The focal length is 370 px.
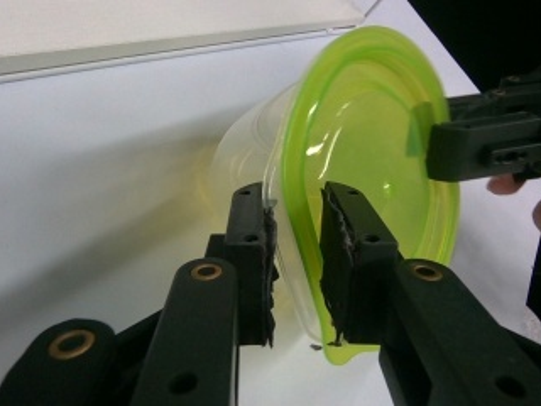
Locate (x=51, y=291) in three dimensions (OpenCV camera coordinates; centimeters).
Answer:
(-7.0, 2.8, 11.3)

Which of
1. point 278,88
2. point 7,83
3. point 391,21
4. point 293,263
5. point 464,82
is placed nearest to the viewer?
point 293,263

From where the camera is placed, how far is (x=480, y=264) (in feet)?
0.912

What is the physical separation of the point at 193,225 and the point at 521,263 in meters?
0.300

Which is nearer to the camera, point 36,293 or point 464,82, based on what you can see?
point 36,293

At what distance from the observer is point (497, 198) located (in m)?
0.352

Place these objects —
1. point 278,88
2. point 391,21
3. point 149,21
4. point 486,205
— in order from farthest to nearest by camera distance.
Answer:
point 391,21 → point 486,205 → point 278,88 → point 149,21

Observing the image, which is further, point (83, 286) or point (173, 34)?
point (173, 34)

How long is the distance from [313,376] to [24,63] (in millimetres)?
167

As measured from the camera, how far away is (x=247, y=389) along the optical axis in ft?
0.442

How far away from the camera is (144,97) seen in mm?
170

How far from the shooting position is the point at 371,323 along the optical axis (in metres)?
0.078

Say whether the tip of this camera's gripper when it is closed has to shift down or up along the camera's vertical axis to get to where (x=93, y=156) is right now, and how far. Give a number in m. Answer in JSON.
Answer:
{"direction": "up", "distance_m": 0.025}

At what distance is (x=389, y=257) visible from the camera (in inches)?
2.92

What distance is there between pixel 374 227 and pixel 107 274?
94mm

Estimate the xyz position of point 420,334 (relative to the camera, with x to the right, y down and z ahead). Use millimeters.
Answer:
(23, 20, 57)

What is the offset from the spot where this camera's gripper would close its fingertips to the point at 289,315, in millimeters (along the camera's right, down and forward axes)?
(1, 43, 48)

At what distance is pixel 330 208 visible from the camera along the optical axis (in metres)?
0.093

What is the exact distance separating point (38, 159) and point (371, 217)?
11.8cm

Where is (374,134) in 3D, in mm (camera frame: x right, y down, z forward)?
(38, -25, 135)

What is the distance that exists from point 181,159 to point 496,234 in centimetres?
28.1

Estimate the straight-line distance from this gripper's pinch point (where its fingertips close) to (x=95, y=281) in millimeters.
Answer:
70

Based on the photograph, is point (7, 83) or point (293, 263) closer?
point (293, 263)

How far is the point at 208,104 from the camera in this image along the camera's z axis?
19.2cm

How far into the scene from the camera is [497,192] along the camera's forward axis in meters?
0.196

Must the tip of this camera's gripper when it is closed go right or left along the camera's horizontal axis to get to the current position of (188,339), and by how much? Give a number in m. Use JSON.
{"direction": "left", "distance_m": 0.019}

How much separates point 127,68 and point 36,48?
45 millimetres
